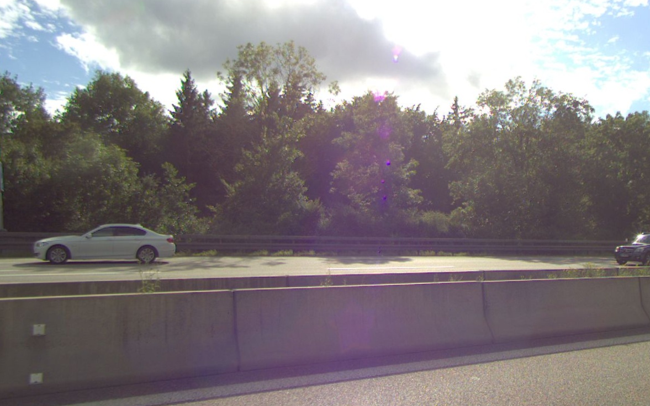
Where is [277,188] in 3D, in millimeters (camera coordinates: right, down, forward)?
(-3242, -925, 38634)

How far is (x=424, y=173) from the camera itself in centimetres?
7208

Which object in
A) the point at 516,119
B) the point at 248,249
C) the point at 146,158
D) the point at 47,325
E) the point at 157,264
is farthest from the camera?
the point at 146,158

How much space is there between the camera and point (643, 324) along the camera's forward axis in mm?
8345

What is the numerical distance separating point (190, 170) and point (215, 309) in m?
55.2

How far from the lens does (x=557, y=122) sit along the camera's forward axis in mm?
44121

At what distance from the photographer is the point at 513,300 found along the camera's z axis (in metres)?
7.67

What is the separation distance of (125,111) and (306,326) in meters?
56.7

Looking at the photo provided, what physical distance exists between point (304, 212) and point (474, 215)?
15.4 metres

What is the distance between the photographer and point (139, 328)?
5.58 m

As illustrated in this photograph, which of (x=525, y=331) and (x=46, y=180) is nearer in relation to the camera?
(x=525, y=331)

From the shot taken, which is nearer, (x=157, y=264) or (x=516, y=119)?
(x=157, y=264)

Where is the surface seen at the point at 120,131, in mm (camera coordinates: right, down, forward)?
(-20850, -6994, 58972)

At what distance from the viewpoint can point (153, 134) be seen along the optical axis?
60.8m

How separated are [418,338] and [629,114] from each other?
52054mm

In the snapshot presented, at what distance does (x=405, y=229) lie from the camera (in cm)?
3854

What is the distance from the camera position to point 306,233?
30.4m

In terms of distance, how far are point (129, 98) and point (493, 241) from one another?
41419 mm

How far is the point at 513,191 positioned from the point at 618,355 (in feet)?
122

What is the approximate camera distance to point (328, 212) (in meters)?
37.1

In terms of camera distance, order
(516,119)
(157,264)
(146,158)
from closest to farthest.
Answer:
(157,264), (516,119), (146,158)

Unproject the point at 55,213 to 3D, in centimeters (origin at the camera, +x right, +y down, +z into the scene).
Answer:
(-1428, 62, 3069)

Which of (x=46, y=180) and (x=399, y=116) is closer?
(x=46, y=180)
